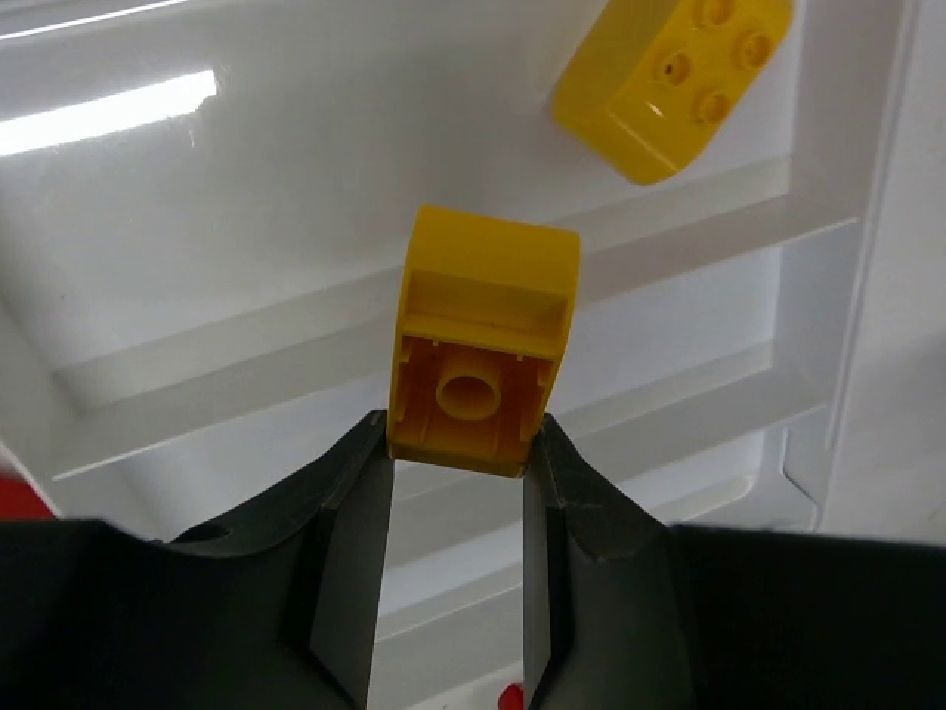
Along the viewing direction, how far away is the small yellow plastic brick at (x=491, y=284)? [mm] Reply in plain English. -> Maybe 104 millimetres.
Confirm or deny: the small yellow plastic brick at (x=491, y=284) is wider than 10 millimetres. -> Yes.
